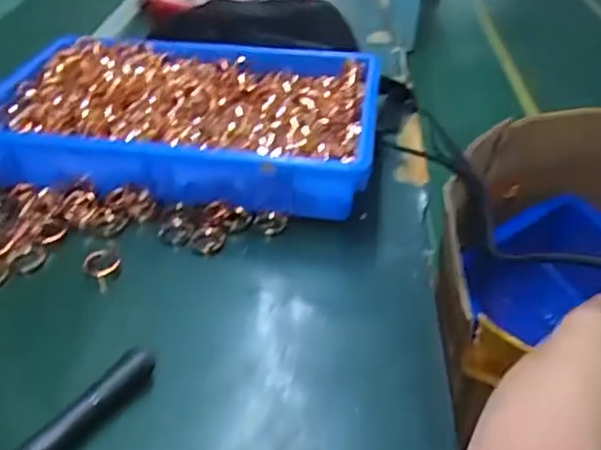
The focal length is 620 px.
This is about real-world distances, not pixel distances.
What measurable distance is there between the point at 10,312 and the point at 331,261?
24.2cm

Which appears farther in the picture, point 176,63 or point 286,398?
point 176,63

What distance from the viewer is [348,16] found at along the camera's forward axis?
1122 mm

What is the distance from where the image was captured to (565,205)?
887mm

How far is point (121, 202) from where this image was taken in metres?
0.515

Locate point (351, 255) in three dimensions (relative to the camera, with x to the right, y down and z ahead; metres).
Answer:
(0.041, 0.025, 0.504)

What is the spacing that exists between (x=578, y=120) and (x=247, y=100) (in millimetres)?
431

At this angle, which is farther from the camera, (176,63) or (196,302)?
(176,63)

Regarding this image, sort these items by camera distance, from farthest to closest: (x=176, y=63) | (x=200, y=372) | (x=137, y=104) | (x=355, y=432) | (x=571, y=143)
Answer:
(x=571, y=143) → (x=176, y=63) → (x=137, y=104) → (x=200, y=372) → (x=355, y=432)

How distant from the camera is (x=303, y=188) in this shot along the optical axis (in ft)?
1.660

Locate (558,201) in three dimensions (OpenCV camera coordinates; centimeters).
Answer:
(35.8, -3.3, 88.7)

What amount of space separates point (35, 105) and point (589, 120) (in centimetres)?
65.5

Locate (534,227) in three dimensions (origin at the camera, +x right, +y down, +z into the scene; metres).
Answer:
(0.315, 0.004, 0.859)

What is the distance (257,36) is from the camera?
2.355 feet

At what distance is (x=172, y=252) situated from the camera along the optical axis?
0.493 metres

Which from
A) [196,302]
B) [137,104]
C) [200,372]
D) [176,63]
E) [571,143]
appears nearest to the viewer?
[200,372]

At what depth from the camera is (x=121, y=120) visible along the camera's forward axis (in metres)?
0.584

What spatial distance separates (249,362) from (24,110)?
0.352 m

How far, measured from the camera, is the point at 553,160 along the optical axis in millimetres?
844

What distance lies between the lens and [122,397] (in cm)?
37.2

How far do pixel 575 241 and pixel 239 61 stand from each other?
0.518 metres

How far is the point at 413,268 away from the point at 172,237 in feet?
0.634

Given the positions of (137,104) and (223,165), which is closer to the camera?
(223,165)
